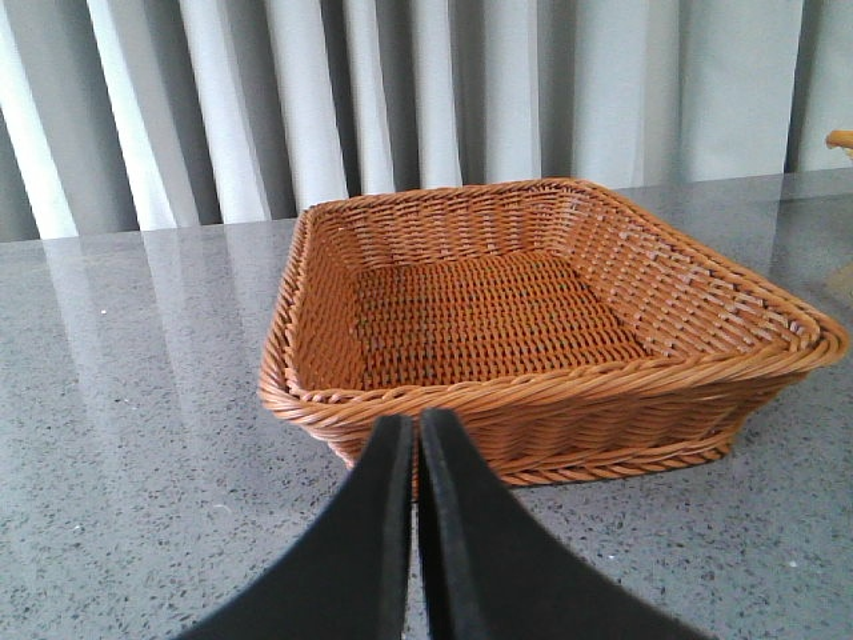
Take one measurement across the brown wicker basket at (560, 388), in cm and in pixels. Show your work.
Real size ≈ 24.2 cm
Opposite edges: (264, 350), (820, 312)
Size in pixels = √((820 - 264)² + (350 - 312)²) = 557 px
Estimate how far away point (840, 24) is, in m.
0.687
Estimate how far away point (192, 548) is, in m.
0.271
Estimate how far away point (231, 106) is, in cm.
70.2
